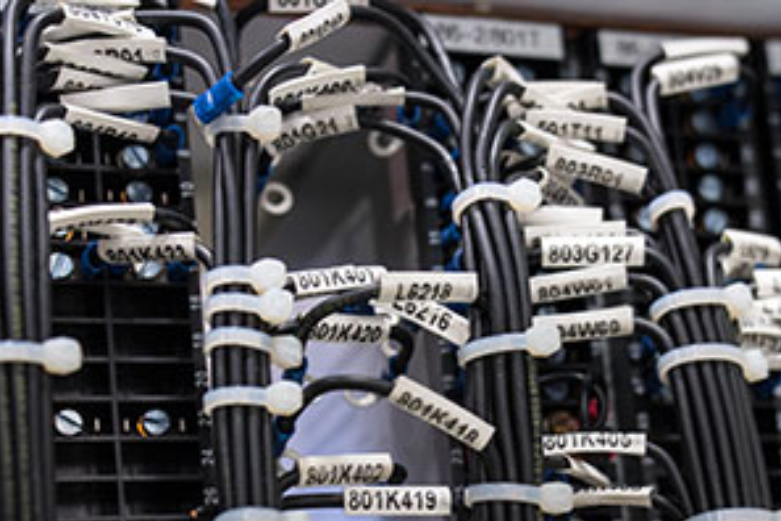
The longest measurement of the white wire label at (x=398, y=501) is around 1.9 cm.
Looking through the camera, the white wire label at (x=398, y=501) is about 41.5 cm away.
